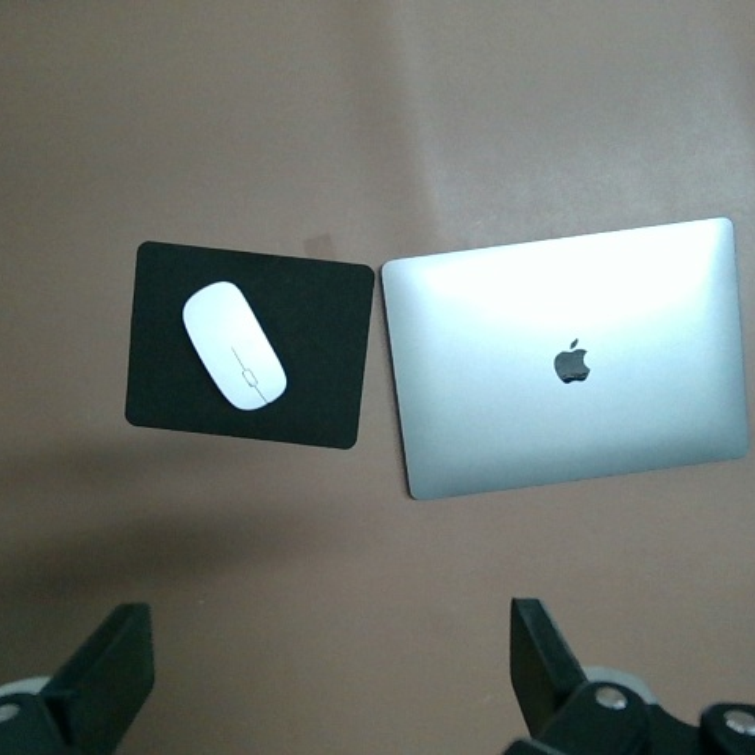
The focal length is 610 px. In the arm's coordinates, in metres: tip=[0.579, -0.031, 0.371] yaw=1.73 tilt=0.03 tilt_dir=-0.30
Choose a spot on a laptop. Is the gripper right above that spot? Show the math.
Laptop: at (579, 357)
Going straight down, the gripper lands at: (367, 406)
Offset right in the image ≈ 0.185 m
Offset up in the image ≈ 0.039 m
Image right, in the arm's axes = (cos(yaw), sin(yaw)) = (cos(1.73), sin(1.73)) = (-0.159, 0.987)
Image up, in the arm's axes = (-sin(yaw), cos(yaw)) = (-0.987, -0.159)
Move = offset right * image right + offset up * image up = 0.185 * (-0.159, 0.987) + 0.039 * (-0.987, -0.159) = (-0.068, 0.176) m
Target = tip + move = (0.579, -0.031) + (-0.068, 0.176) = (0.511, 0.145) m
Distance to move = sqrt((-0.068)^2 + 0.176^2) = 0.189 m
Lined up (within 0.02 m)? 0.189 >= 0.02, so no
